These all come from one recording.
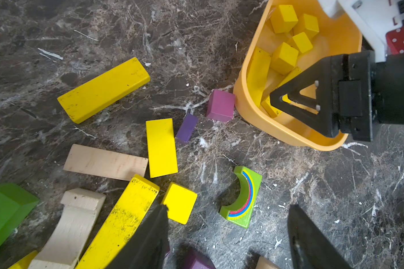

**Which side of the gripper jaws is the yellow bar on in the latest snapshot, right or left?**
left

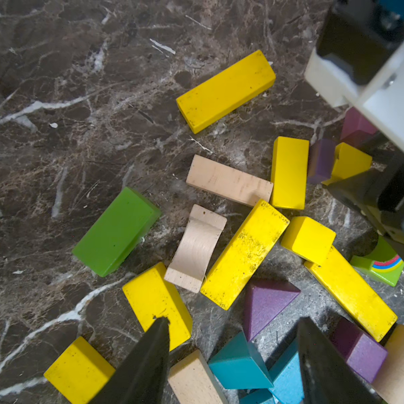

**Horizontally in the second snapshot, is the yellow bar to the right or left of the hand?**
right

